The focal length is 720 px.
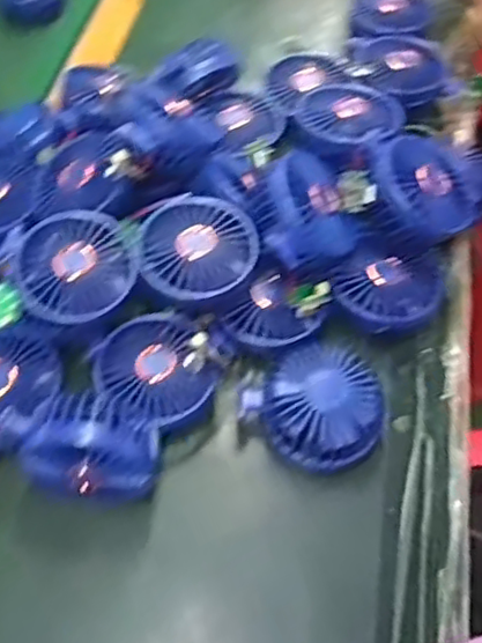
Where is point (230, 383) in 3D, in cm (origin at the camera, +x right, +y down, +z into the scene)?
(-0.9, 4.6, 57.3)

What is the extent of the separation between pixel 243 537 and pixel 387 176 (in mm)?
288

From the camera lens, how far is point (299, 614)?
0.522 m

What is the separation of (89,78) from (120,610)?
47.1cm

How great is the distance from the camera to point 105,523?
0.520m

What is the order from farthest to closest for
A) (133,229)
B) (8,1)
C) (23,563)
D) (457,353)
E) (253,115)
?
1. (8,1)
2. (253,115)
3. (457,353)
4. (133,229)
5. (23,563)

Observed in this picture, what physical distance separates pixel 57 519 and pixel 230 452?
0.133 meters

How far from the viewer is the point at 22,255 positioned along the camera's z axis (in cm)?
51.9

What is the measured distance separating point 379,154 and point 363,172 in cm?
1.9

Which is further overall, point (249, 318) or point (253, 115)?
point (253, 115)

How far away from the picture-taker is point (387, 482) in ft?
1.760

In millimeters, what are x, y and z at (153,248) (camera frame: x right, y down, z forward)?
(-67, -56, 535)

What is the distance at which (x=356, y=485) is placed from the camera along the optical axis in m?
0.545

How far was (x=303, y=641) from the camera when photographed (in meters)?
0.515

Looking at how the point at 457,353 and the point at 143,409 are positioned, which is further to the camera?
the point at 457,353

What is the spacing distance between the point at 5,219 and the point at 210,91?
229 mm

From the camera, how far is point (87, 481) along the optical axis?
0.481 m

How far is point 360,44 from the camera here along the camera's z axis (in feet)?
2.405

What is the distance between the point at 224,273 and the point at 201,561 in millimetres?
204

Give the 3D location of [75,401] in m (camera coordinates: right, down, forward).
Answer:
(-0.108, 0.050, 0.468)

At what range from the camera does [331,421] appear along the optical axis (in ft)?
1.683

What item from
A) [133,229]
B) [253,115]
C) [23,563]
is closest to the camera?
[23,563]

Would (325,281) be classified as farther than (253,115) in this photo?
No
